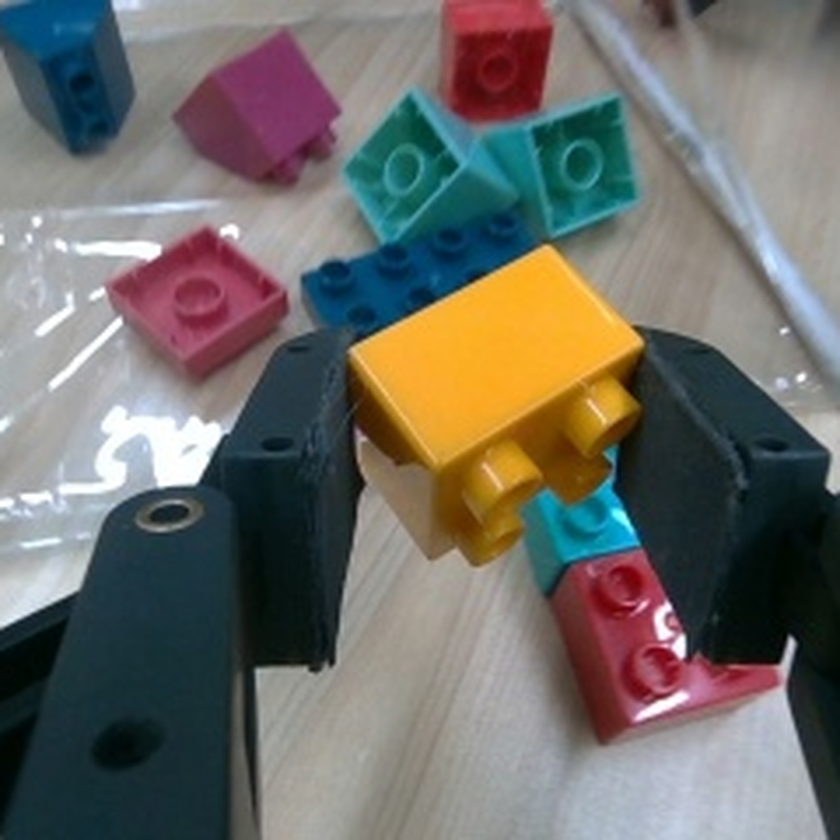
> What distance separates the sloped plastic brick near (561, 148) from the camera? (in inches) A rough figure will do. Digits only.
8
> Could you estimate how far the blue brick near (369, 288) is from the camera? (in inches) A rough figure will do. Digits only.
8
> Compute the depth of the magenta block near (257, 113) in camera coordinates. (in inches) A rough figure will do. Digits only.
8
